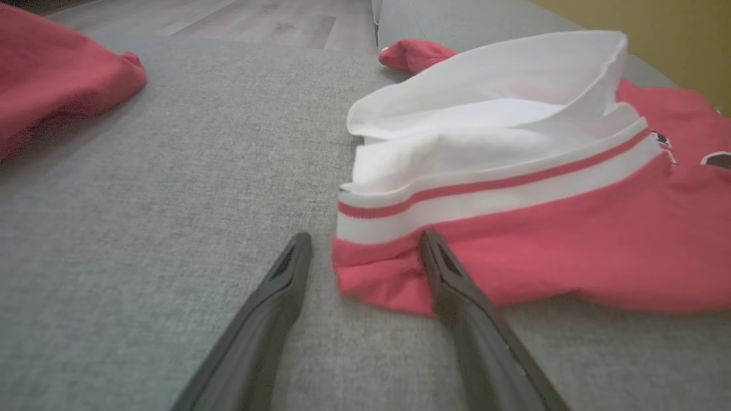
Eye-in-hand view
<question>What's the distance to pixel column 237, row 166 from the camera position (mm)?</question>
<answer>120 millimeters.</answer>
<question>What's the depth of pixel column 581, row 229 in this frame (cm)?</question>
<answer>10.4 centimeters.</answer>
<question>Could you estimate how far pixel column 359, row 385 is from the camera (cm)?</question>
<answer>7.3 centimeters.</answer>
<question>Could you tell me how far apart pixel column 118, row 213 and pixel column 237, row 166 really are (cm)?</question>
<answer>4.5 centimeters.</answer>
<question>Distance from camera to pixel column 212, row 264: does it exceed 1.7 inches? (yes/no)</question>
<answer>Yes.</answer>
